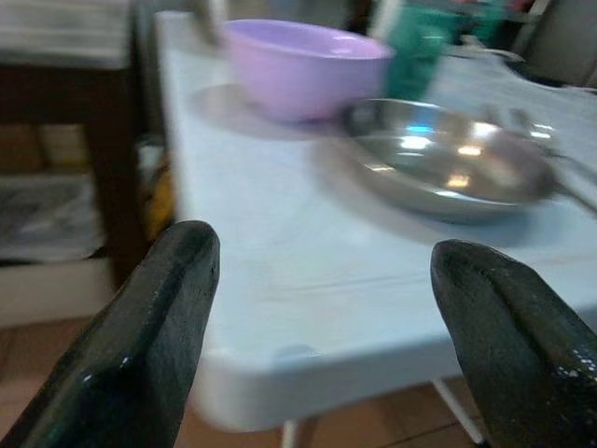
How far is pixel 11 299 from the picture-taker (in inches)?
34.41

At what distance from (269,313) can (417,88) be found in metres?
0.32

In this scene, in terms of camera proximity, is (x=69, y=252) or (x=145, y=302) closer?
(x=145, y=302)

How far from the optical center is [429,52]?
366 mm

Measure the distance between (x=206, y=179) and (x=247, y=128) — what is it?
89 mm

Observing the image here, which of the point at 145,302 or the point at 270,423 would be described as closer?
the point at 145,302

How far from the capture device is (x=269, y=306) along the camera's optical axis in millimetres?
175

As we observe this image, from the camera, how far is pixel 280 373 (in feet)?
0.50

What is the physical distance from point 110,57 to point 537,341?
1.656 ft

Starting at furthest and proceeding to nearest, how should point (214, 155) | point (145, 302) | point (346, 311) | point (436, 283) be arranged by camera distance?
point (214, 155) → point (346, 311) → point (436, 283) → point (145, 302)

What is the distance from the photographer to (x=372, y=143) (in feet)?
1.04

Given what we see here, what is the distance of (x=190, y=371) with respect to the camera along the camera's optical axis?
0.08 meters

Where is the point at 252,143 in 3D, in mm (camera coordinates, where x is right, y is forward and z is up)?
(-40, 303, 63)

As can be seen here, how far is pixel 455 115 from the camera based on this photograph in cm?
32.9

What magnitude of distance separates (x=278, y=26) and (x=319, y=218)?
26.0 cm

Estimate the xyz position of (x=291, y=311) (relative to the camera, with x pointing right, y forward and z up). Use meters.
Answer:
(-0.005, 0.175, -0.041)

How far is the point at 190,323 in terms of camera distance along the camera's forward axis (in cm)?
7.6
